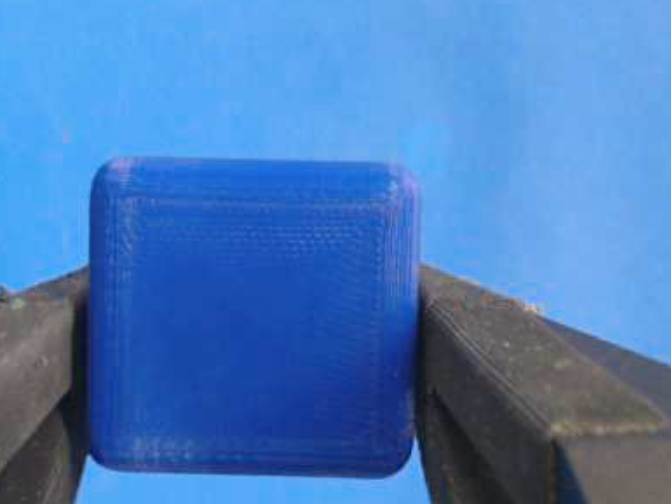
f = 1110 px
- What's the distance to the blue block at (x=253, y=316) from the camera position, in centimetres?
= 13.2
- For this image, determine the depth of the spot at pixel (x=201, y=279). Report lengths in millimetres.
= 131
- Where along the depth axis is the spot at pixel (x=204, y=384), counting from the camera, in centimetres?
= 13.1
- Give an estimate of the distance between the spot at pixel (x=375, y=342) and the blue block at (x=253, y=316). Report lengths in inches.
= 0.6
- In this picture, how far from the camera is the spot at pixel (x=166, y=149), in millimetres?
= 267
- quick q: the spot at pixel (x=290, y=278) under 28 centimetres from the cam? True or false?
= true
